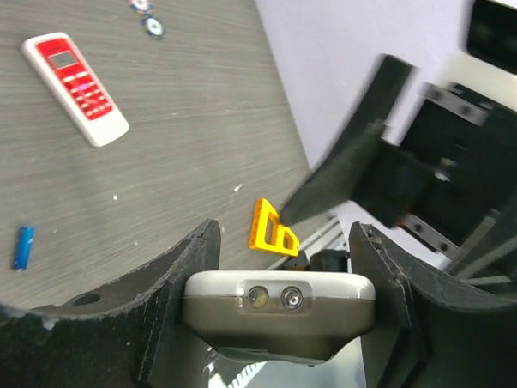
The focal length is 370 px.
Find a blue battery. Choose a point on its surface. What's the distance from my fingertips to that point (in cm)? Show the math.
Where the fingertips would meet: pixel (288, 228), depth ≈ 14.9 cm
Blue battery: pixel (27, 229), depth ≈ 35.6 cm
Ahead = object depth − fingertip depth = 35.6 − 14.9 = 20.7 cm
Right of the fingertips ≈ -25.8 cm
Down from the fingertips ≈ 2.7 cm
Distance = √(ahead² + right² + down²) = √(20.7² + (-25.8)² + 2.7²) = 33.2 cm
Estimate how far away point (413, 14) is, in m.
0.768
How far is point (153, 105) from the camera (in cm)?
53.9
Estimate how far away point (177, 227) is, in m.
0.521
